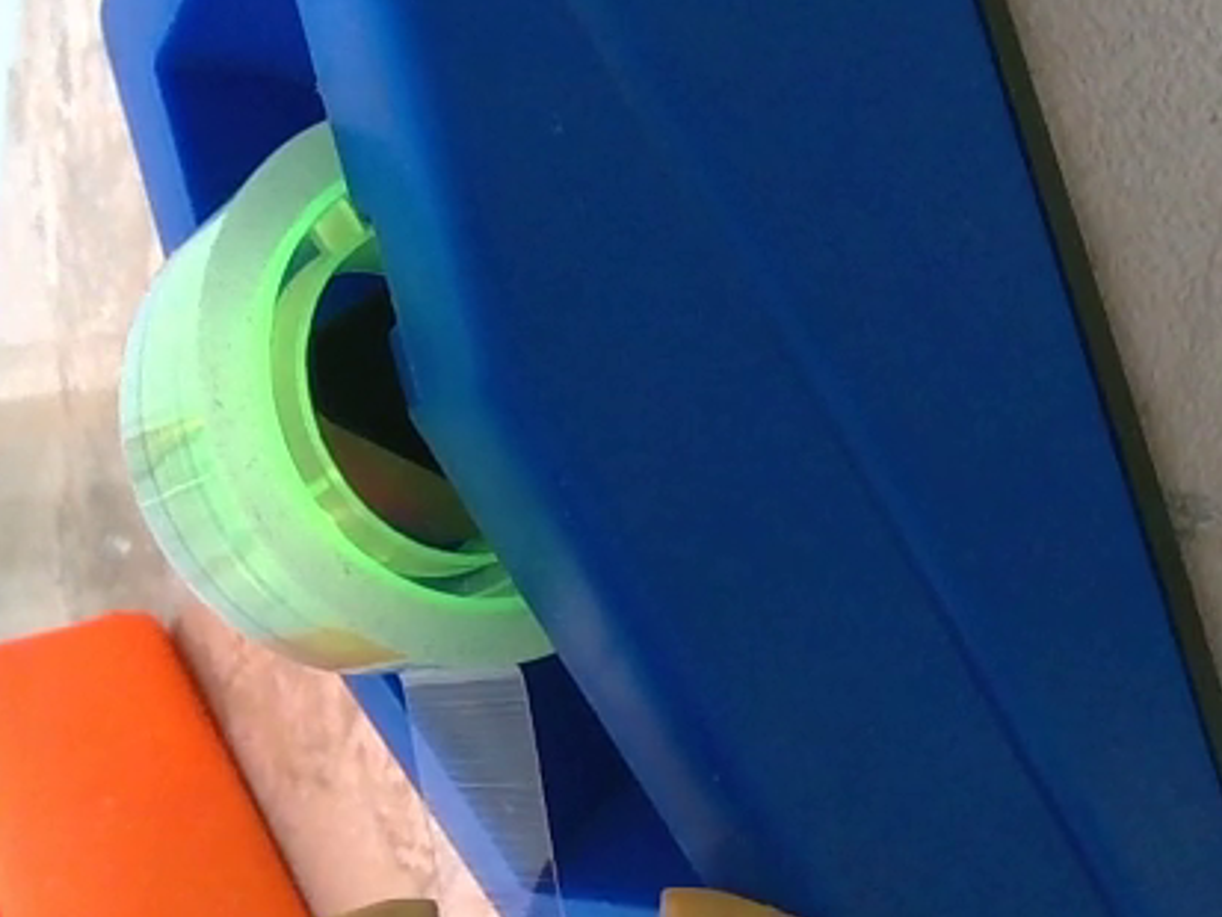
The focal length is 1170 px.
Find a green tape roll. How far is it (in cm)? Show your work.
Pixel: (252, 510)
Edge pixels: (198, 231), (383, 667)
Size in pixels = √((383 − 198)² + (667 − 231)²) = 474 px
Real size ≈ 3.5 cm
Depth = focal length × real size / size in pixels = 1170 × 3.5 / 474 = 8.6 cm
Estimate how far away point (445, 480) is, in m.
0.087
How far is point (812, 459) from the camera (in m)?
0.086
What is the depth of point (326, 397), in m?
0.084
